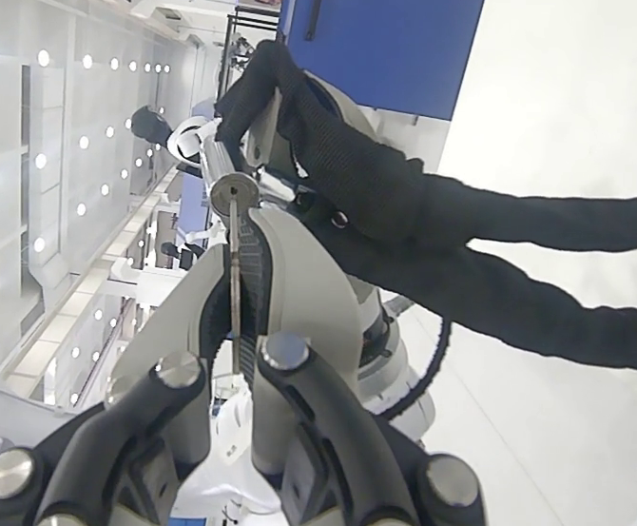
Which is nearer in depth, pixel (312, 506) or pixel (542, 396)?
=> pixel (312, 506)
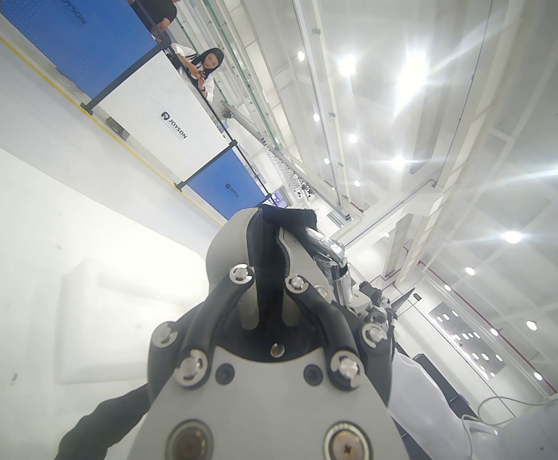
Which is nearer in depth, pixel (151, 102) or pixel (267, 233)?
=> pixel (267, 233)
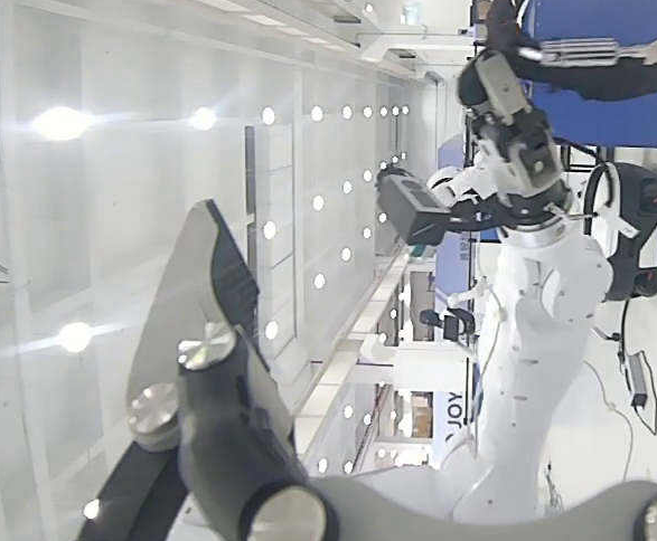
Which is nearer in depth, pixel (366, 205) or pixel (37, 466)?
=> pixel (37, 466)
